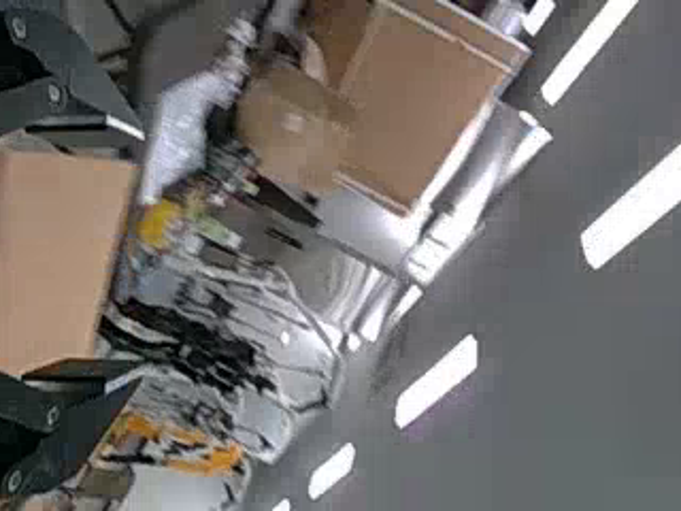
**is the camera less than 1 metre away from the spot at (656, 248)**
No.

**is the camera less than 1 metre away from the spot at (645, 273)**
No.

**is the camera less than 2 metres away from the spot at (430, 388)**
No.

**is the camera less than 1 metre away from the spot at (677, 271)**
No.

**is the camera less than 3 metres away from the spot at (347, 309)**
No.

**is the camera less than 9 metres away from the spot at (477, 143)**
Yes.

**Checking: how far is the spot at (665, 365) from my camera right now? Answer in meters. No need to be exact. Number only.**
2.0

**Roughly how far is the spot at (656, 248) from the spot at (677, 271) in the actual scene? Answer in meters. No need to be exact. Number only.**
0.2

